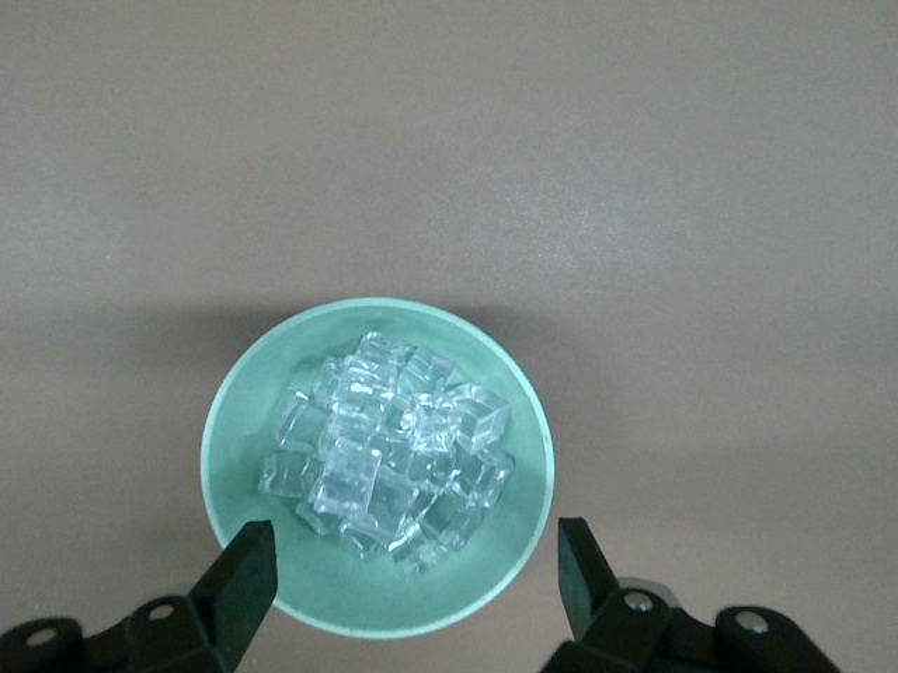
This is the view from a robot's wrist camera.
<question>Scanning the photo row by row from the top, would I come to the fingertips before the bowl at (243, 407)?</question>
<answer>no</answer>
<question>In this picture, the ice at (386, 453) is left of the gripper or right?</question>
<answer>left</answer>
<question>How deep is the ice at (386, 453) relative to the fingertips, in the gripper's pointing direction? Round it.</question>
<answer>0.07 m</answer>
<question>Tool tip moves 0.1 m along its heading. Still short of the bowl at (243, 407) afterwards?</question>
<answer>no</answer>
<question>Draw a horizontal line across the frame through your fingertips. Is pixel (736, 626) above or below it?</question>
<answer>below</answer>
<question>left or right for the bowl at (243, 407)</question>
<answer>left</answer>
